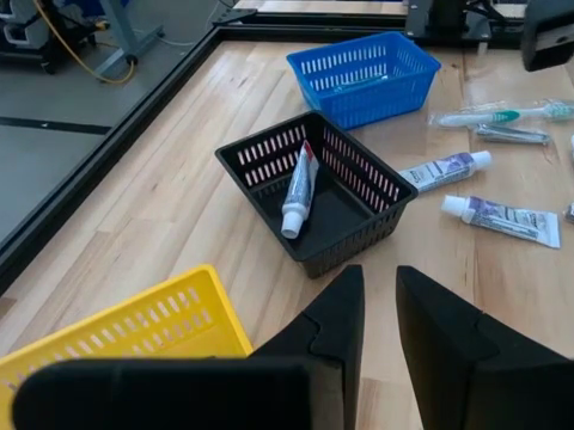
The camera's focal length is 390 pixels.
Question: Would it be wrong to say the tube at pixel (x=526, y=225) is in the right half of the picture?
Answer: No

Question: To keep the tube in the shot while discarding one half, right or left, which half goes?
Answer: Left

